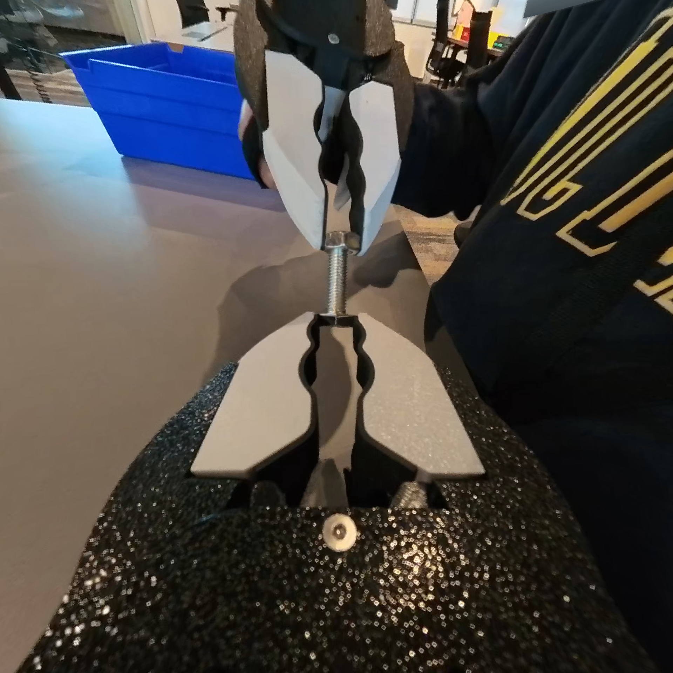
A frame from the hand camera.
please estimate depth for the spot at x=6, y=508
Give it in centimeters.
13.7 cm.
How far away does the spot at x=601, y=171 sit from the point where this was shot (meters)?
0.139 m.
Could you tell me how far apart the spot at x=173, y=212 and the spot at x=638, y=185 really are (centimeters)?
38.9 cm.
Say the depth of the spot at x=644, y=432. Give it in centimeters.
10.7 cm.
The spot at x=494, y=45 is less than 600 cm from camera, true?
Yes.
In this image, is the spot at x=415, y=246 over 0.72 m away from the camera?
Yes.
